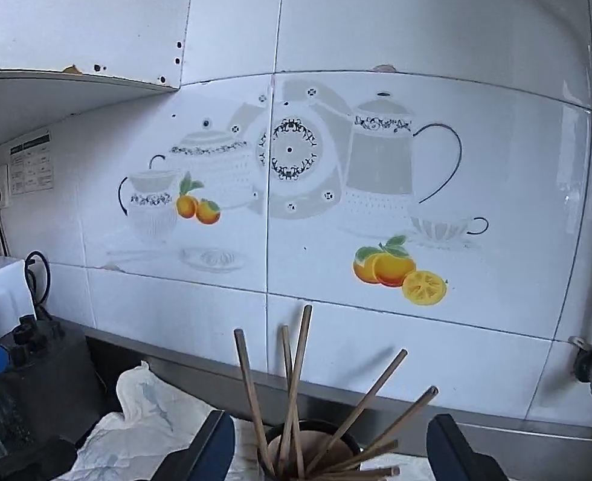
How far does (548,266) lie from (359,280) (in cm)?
20.4

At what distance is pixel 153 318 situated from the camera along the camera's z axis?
50.7 cm

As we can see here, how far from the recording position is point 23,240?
606 millimetres

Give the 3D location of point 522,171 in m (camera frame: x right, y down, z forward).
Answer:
(0.216, -0.078, 0.311)

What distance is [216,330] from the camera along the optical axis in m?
0.471

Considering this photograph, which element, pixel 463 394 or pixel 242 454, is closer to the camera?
pixel 463 394

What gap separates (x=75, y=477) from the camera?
360 millimetres

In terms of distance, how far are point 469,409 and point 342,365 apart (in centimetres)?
16.4

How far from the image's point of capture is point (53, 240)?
22.24 inches

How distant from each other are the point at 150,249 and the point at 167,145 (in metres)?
0.143

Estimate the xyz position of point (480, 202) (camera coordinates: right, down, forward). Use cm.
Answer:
(17.8, -4.4, 33.1)

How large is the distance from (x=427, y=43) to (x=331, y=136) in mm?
142

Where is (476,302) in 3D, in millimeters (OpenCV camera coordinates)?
(187, 59, 349)

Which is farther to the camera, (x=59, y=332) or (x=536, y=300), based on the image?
(x=59, y=332)

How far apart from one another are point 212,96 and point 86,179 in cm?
25.2

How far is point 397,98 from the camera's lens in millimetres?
342

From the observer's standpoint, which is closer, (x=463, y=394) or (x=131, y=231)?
(x=463, y=394)

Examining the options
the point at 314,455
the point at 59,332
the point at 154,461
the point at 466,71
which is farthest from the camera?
the point at 59,332

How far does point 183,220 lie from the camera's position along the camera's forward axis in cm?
45.4

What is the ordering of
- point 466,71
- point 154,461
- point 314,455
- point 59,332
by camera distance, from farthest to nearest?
point 59,332 → point 154,461 → point 314,455 → point 466,71

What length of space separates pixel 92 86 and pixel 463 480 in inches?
16.96

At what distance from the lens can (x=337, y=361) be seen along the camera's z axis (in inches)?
16.45

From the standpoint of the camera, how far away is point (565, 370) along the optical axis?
31.8cm
